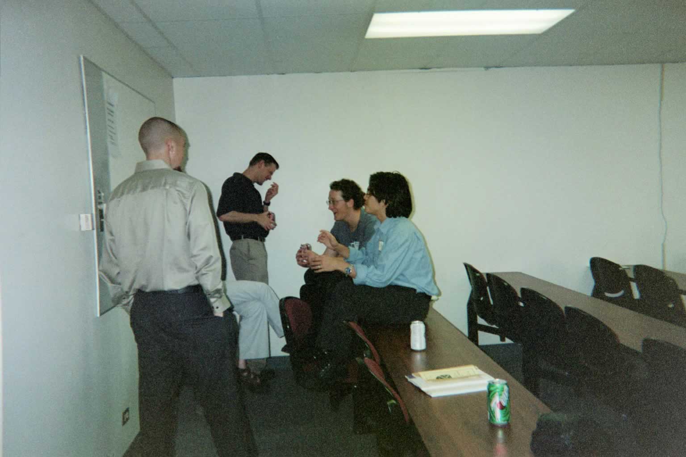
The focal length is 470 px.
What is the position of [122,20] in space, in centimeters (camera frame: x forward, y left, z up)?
(279, 132, 125)

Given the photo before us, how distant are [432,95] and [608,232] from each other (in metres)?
2.11

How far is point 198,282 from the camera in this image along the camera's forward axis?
204 cm

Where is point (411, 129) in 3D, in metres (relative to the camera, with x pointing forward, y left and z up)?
(4.28, -0.62, 0.91)

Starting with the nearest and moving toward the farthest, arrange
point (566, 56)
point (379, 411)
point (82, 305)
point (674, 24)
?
point (379, 411) → point (82, 305) → point (674, 24) → point (566, 56)

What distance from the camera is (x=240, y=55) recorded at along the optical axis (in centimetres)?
356

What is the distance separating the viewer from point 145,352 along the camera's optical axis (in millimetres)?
2027

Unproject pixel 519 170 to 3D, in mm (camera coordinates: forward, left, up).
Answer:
(4355, -1643, 544)

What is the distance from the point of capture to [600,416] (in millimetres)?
2980

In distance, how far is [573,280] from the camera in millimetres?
4398

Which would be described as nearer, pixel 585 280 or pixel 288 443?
pixel 288 443

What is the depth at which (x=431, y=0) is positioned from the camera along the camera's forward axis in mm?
2703

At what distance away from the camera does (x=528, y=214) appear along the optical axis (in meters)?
4.38

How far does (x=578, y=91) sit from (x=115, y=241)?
412cm

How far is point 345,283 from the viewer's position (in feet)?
8.79

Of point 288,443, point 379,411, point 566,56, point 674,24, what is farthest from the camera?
point 566,56

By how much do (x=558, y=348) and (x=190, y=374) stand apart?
203 cm

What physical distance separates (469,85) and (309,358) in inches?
115

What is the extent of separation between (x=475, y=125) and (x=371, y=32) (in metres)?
1.52

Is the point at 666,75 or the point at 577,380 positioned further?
the point at 666,75

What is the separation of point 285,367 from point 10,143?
2.99 metres

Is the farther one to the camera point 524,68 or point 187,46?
point 524,68

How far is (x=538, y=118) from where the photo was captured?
14.2 ft
